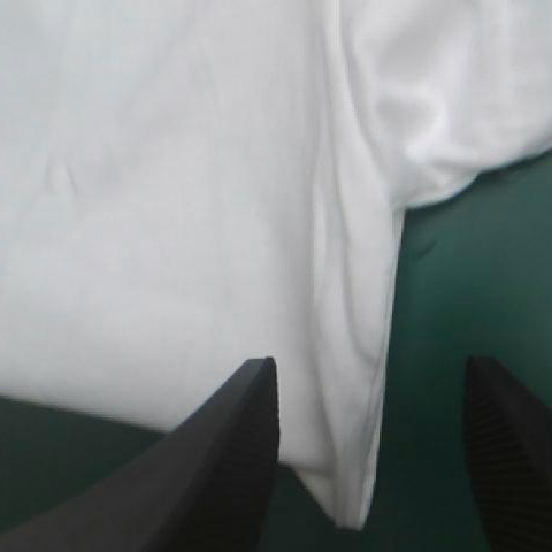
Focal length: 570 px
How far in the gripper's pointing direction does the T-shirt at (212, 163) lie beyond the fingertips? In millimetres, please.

67mm

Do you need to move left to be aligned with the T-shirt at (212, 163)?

yes

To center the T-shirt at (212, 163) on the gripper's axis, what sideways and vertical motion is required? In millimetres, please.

46mm to the left, 37mm up

